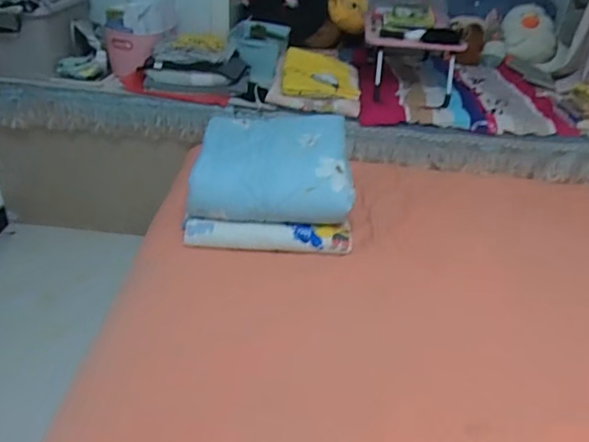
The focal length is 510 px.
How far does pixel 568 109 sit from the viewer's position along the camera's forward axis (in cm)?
209.3

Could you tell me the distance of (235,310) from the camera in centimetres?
137.5

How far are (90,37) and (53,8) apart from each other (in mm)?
183

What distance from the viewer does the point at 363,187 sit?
1.81 m

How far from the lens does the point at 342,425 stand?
4.862 ft

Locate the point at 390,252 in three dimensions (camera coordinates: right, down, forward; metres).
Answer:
(0.303, 0.098, 1.598)

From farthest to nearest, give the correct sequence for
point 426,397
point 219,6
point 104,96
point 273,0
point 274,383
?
point 273,0 > point 219,6 > point 104,96 > point 426,397 > point 274,383

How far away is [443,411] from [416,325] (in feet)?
0.88

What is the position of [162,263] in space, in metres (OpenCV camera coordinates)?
(-0.353, 0.114, 1.356)

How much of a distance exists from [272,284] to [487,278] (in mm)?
710

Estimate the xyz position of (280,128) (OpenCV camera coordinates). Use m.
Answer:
(-0.044, -0.289, 1.589)

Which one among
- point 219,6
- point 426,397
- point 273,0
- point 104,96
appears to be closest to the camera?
point 426,397

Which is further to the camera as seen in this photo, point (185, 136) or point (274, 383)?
point (185, 136)

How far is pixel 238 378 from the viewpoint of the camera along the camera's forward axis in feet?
4.46

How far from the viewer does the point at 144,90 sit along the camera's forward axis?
190.0 cm

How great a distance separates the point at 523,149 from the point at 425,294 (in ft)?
2.63

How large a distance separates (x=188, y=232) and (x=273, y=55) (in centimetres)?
103.4

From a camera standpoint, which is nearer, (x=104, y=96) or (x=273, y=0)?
(x=104, y=96)

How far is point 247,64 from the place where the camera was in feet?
6.71

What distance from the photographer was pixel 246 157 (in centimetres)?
146.2

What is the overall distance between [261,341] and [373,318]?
0.37m

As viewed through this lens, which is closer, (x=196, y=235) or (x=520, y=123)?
(x=196, y=235)

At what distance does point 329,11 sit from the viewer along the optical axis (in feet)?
8.37
